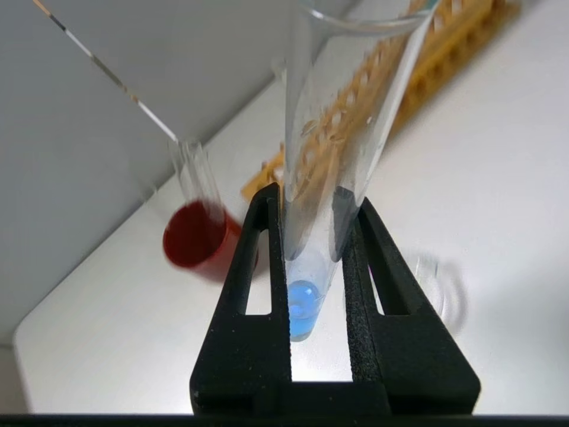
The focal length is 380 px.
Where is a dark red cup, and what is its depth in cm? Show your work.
Location: (201, 238)
Opposite edges: (189, 269), (213, 205)
Span in the image = sqrt((213 - 189)**2 + (269 - 205)**2) = 68 px
Physical span ~ 7.5 cm
Depth = focal length * physical span / span in the image = 380 * 7.5 / 68 = 41.9 cm
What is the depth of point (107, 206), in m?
0.554
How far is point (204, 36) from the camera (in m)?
0.483
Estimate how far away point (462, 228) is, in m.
0.391
